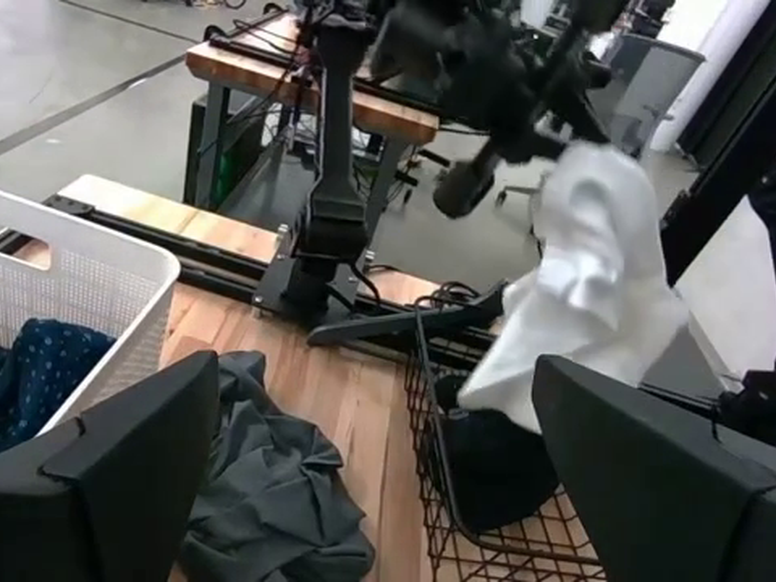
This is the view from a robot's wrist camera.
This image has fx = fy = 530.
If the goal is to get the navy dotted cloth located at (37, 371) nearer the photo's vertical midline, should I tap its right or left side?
left
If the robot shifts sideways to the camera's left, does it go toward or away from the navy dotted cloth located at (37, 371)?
toward
